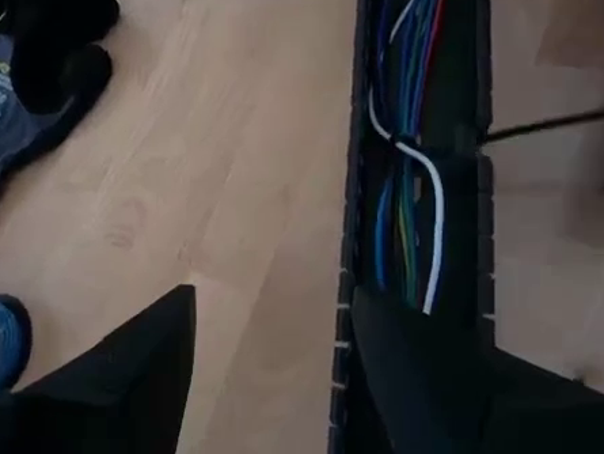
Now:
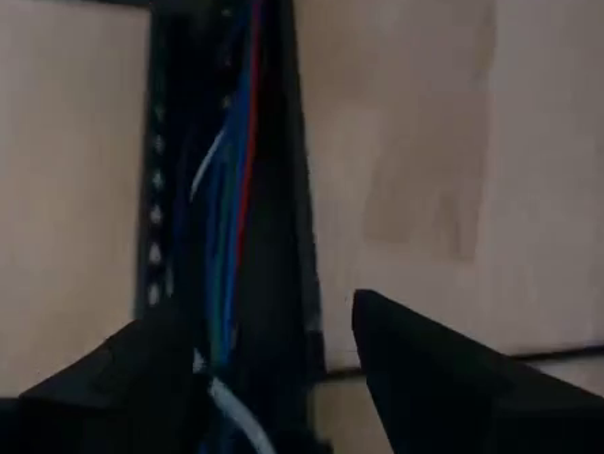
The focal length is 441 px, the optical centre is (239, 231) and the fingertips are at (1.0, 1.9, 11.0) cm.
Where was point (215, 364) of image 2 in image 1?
[401, 134]
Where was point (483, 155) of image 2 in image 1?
out of view
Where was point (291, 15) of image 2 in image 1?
out of view
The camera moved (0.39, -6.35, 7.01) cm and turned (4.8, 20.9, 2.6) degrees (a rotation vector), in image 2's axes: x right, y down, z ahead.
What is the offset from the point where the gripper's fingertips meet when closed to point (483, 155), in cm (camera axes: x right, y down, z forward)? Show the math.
In image 1: out of view, so can't triangulate
Estimated depth ≈ 17.8 cm
Right of the camera ≈ 10.0 cm
Down from the camera ≈ -3.1 cm
Offset = (right, down, depth) − fingertips = (10.0, -3.1, 17.8) − (1.0, 1.9, 11.0) = (9.0, -5.0, 6.8) cm
Would closing now pinch that exact spot? no
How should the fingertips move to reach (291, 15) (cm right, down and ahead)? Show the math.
In image 1: out of view, so can't triangulate
Estimated depth ≈ 20.1 cm
Right of the camera = (x − centre x) × depth / focal length = (291 − 239) × 20.1 / 441 = 2.4 cm
Down from the camera = (y − centre y) × depth / focal length = (15 − 231) × 20.1 / 441 = -9.8 cm
Offset = (right, down, depth) − fingertips = (2.4, -9.8, 20.1) − (1.0, 1.9, 11.0) = (1.4, -11.7, 9.1) cm
Would closing now pinch that exact spot? no
